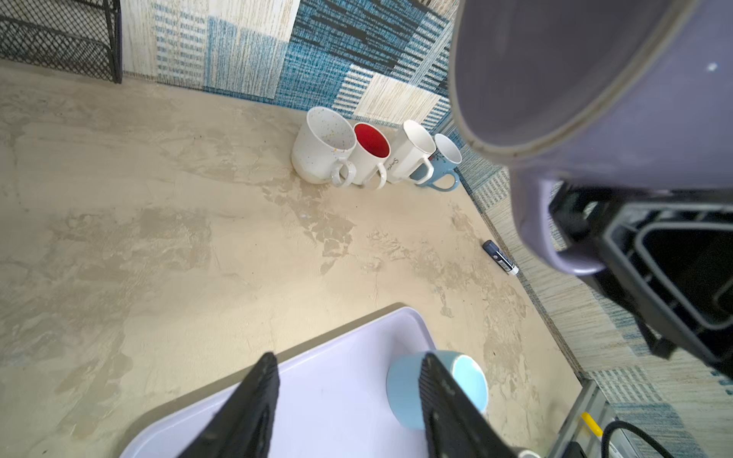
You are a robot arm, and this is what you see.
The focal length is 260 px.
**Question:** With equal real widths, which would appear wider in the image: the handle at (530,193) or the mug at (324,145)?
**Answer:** the handle

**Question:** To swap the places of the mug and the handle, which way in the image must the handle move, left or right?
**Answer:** left

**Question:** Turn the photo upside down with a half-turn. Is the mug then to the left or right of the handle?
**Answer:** right

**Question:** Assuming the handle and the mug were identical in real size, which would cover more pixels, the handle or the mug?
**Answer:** the handle

